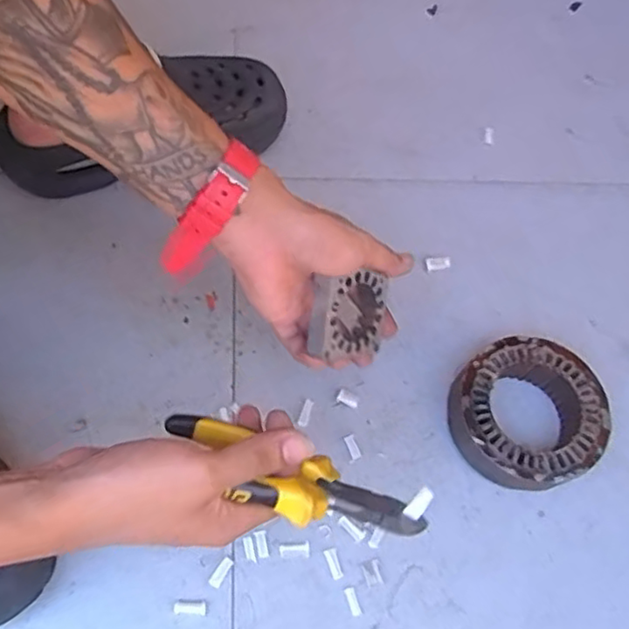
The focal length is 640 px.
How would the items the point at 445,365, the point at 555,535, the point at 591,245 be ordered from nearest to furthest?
1. the point at 555,535
2. the point at 445,365
3. the point at 591,245

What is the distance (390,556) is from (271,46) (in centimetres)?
55.5

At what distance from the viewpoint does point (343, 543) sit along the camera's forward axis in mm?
492

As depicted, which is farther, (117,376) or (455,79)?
(455,79)

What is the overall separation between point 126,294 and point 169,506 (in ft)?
1.01

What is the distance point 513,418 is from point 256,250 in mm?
292

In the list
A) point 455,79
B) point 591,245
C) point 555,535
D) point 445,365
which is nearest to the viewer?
point 555,535

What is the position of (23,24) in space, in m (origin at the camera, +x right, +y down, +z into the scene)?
(-0.149, -0.147, 0.327)

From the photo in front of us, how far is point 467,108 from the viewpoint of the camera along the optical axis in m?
0.71

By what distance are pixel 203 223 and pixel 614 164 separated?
19.94 inches

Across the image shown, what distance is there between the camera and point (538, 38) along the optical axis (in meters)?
0.79

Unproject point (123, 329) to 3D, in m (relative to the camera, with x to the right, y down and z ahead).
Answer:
(-0.169, 0.014, 0.559)

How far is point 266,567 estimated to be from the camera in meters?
0.48

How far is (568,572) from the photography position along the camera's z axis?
0.50 metres

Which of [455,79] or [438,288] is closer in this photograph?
[438,288]

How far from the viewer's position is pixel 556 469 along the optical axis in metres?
0.50

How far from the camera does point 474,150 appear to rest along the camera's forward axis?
2.260ft

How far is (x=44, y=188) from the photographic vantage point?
1.956 ft

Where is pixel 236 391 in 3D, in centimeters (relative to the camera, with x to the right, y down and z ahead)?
(-6.7, 6.7, 54.4)

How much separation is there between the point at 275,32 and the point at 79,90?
452mm

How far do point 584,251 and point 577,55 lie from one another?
0.27 metres

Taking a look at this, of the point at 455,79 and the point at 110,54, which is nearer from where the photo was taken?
the point at 110,54

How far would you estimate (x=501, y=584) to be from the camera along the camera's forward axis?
49.4 centimetres
